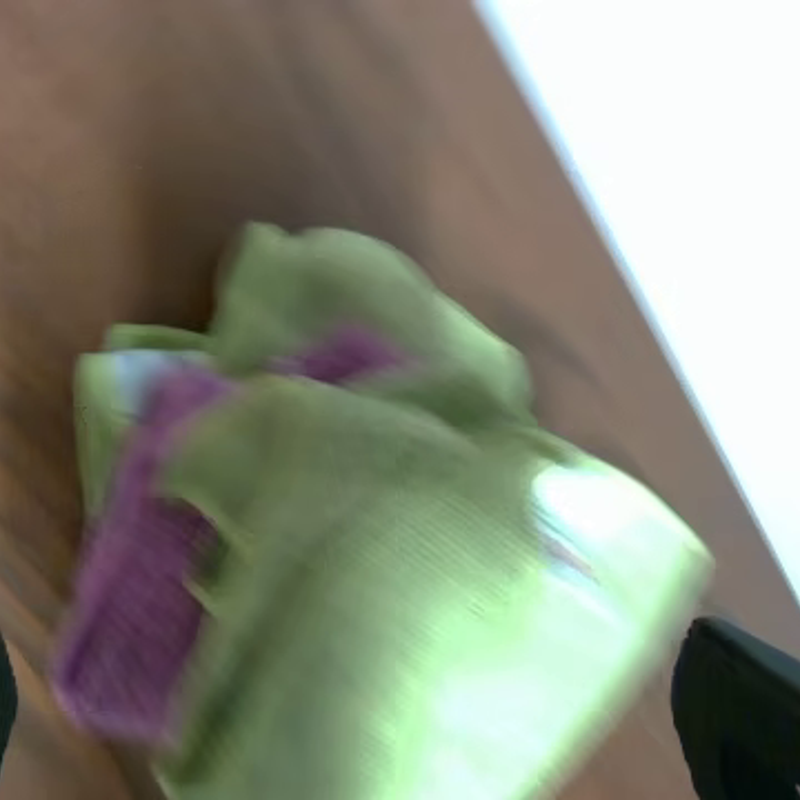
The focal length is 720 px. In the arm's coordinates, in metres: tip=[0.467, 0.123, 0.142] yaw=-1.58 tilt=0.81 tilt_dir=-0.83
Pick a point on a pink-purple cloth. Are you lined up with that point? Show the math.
Pink-purple cloth: pixel (134, 618)
Where the gripper would land, going straight down: (17, 538)
Offset right in the picture ~ 0.016 m
Offset up in the picture ~ -0.015 m
Picture right, in the arm's axes = (cos(yaw), sin(yaw)) = (cos(-1.58), sin(-1.58)) = (-0.009, -1.000)
Picture up, in the arm's axes = (-sin(yaw), cos(yaw)) = (1.000, -0.009)
Move = offset right * picture right + offset up * picture up = 0.016 * (-0.009, -1.000) + (-0.015) * (1.000, -0.009) = (-0.015, -0.016) m
New position = tip + move = (0.467, 0.123) + (-0.015, -0.016) = (0.452, 0.107) m
Length of the move = sqrt((-0.015)**2 + (-0.016)**2) = 0.022 m
Lined up (within 0.02 m)? 0.022 >= 0.02, so no
